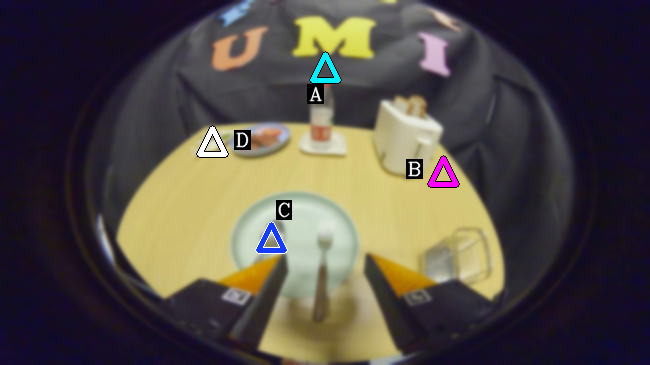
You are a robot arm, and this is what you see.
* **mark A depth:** 488 millimetres
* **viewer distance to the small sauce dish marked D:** 462 millimetres
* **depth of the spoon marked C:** 242 millimetres
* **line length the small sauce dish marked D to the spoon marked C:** 491 millimetres
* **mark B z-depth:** 431 millimetres
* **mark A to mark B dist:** 630 millimetres
